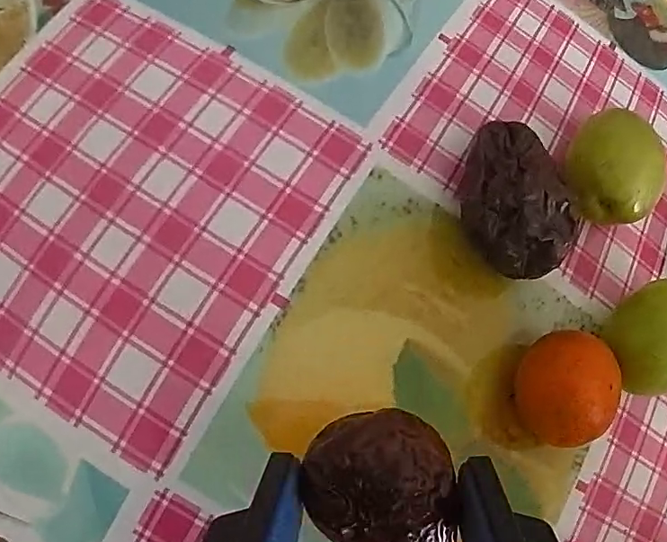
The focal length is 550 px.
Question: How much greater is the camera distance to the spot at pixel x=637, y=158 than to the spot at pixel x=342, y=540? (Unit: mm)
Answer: Something like 56 mm.

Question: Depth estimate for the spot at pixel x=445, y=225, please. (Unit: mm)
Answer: About 179 mm.

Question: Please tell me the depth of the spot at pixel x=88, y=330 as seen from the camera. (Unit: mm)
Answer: 146 mm, roughly.

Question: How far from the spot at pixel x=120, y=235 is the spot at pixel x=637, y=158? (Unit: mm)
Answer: About 170 mm.

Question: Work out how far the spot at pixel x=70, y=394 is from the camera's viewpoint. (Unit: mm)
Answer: The depth is 140 mm.

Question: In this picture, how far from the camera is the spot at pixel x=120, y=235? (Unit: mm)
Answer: It's about 156 mm away.

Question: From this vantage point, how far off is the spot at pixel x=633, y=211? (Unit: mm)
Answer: 169 mm or so.

